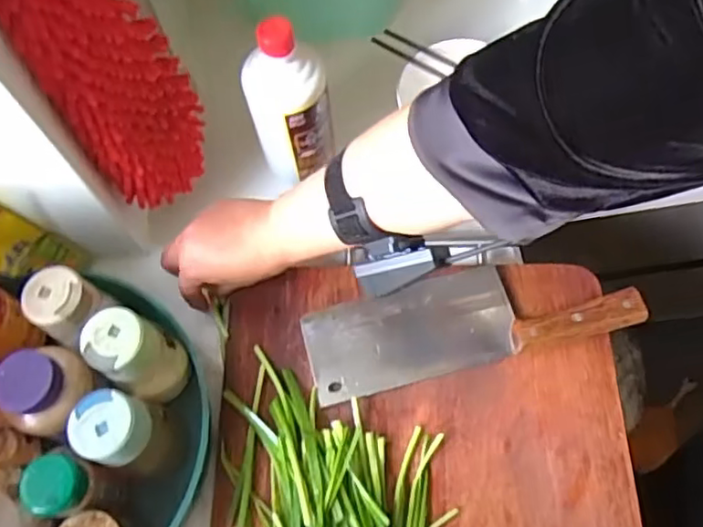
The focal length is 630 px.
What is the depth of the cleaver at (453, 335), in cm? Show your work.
Edges: (312, 374), (636, 289)
True size ≈ 30.2 cm
Size in pixels = sqrt((636 - 312)^2 + (374 - 289)^2) = 335 px
Depth = focal length * true size / size in pixels = 630 * 30.2 / 335 = 56.8 cm
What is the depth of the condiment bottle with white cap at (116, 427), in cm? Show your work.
Edges: (68, 416), (179, 453)
True size ≈ 9.0 cm
Size in pixels = sqrt((179 - 68)^2 + (453 - 416)^2) = 117 px
Depth = focal length * true size / size in pixels = 630 * 9.0 / 117 = 48.5 cm
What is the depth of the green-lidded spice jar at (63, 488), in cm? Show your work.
Edges: (17, 486), (108, 486)
True size ≈ 6.9 cm
Size in pixels = 108 - 17 = 91 px
Depth = focal length * true size / size in pixels = 630 * 6.9 / 91 = 47.8 cm
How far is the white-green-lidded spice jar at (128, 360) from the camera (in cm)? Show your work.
Edges: (86, 322), (182, 390)
True size ≈ 9.6 cm
Size in pixels = sqrt((182 - 86)^2 + (390 - 322)^2) = 118 px
Depth = focal length * true size / size in pixels = 630 * 9.6 / 118 = 51.3 cm
